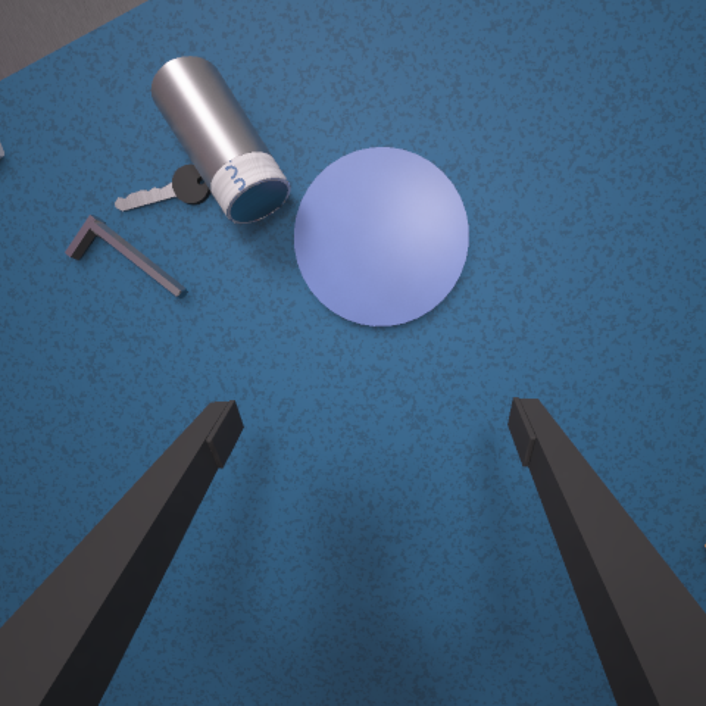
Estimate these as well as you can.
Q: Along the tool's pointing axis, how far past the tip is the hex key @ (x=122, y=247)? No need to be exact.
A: 8 centimeters.
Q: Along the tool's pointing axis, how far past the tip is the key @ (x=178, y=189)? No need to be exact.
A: 10 centimeters.
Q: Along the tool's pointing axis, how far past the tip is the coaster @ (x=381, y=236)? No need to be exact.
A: 8 centimeters.
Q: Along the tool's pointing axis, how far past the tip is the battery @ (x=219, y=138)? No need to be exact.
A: 8 centimeters.
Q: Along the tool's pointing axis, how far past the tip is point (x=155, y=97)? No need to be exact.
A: 9 centimeters.
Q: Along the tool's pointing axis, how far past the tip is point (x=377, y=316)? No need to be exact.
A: 7 centimeters.
